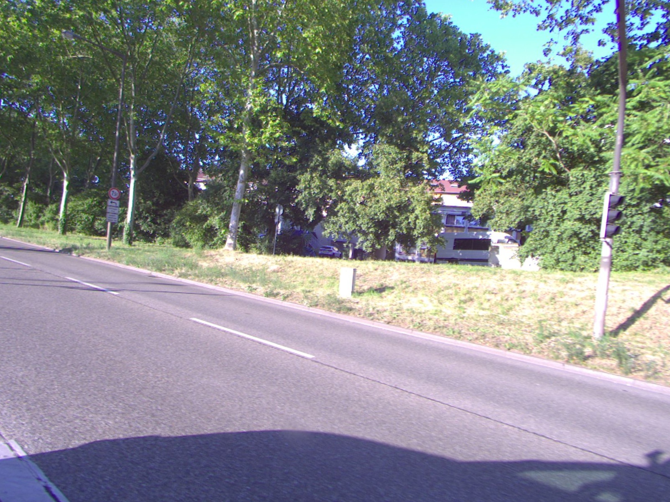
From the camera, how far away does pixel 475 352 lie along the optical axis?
811cm

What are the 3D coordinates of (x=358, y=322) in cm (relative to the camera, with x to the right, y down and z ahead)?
(57, 166, 999)

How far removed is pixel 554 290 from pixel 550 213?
711 cm

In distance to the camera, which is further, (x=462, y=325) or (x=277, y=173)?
(x=277, y=173)

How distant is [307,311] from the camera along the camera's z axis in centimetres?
1091

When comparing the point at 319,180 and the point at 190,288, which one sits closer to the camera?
the point at 190,288

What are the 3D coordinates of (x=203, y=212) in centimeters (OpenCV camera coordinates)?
(-985, -275, 3088)

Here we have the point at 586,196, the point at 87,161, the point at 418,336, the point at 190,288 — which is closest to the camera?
the point at 418,336

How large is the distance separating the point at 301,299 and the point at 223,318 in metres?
3.52

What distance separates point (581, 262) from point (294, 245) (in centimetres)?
1812

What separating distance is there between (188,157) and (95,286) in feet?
123

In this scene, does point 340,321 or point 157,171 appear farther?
point 157,171

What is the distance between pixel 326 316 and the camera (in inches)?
413

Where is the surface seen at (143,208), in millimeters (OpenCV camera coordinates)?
(-16903, -3636, 36276)

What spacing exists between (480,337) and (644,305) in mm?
5086

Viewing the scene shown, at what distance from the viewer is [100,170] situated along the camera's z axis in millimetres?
57669

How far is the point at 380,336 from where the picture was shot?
8.42 m

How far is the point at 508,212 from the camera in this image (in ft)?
80.9

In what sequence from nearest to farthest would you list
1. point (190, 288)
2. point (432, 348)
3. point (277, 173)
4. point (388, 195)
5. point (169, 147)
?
point (432, 348) → point (190, 288) → point (388, 195) → point (277, 173) → point (169, 147)

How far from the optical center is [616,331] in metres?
9.33

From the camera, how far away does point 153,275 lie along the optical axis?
15492 mm

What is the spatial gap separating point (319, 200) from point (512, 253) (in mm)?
11333

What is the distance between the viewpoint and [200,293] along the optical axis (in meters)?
11.8
